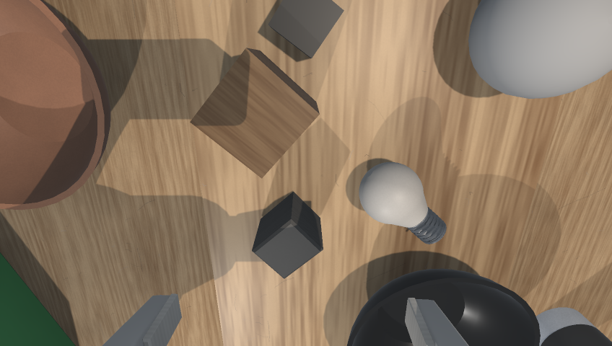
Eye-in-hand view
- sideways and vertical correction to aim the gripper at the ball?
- Roughly 86 millimetres to the right and 71 millimetres up.
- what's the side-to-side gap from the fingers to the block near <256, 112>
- 18 millimetres to the left to line up with the block near <256, 112>.
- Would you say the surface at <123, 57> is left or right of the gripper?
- Left, I think.
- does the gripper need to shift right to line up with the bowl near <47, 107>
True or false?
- false
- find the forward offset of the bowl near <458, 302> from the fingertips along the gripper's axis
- 101 millimetres ahead.
